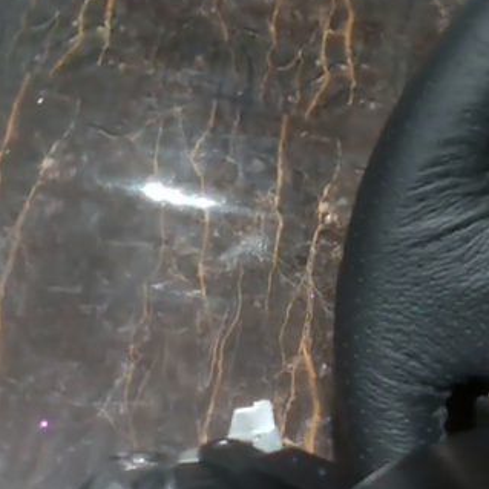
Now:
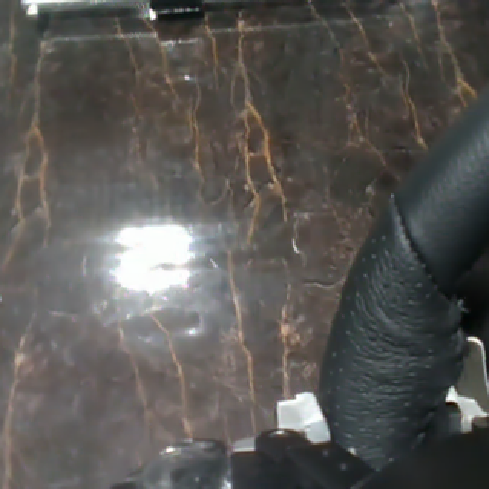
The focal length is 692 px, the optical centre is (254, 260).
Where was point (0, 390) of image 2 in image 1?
[20, 187]
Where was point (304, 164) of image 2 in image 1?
[382, 55]
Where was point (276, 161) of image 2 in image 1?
[355, 45]
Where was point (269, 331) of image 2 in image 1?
[307, 203]
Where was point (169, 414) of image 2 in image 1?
[185, 255]
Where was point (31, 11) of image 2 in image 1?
out of view
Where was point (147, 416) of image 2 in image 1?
[163, 250]
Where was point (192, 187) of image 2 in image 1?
[262, 48]
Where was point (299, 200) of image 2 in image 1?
[369, 88]
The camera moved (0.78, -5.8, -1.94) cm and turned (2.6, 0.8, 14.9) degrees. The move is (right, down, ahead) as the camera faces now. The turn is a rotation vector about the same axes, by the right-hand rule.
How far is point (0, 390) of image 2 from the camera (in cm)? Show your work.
Same point in image 1: (20, 187)
Lens distortion: small
Corrected for the turn = (20, 187) rotated by (-2.6, -0.8, -14.9) degrees = (3, 282)
Parallax in y = 282 − 390 = -108 px
Pixels from centre = 282 − 260 = 22 px
Depth = (focal length × move down − pixels from centre × move ahead) / parallax = (692 × (-5.8) − 22 × (-1.94)) / (-108) = (-4013.6 − (-42.68)) / (-108) = -3970.92 / (-108) = 36.8 cm
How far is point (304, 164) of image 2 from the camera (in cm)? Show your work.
Same point in image 1: (382, 55)
Lens distortion: small
Corrected for the turn = (382, 55) rotated by (-2.6, -0.8, -14.9) degrees = (318, 65)
Parallax in y = 65 − 164 = -99 px
Pixels from centre = 65 − 260 = -195 px
Depth = (focal length × move down − pixels from centre × move ahead) / parallax = (692 × (-5.8) − (-195) × (-1.94)) / (-99) = (-4013.6 − 378.3) / (-99) = -4391.9 / (-99) = 44.4 cm
